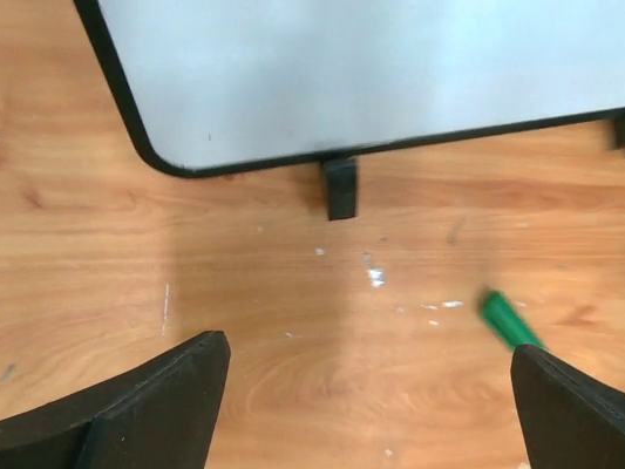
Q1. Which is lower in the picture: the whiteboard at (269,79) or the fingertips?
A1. the fingertips

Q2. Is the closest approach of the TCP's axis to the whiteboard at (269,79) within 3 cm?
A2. nope

